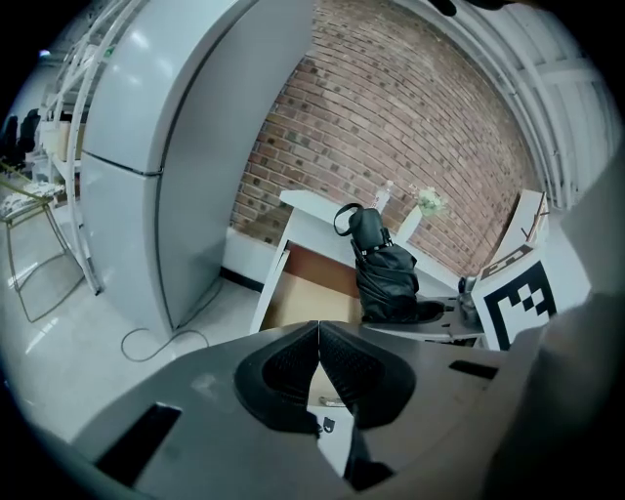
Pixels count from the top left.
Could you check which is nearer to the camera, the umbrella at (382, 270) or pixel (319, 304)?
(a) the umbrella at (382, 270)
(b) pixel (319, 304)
a
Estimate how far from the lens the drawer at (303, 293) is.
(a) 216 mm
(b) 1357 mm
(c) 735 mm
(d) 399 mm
d
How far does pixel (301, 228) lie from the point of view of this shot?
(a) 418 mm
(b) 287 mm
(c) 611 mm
b
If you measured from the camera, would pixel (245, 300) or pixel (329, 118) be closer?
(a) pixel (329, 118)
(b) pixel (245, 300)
a
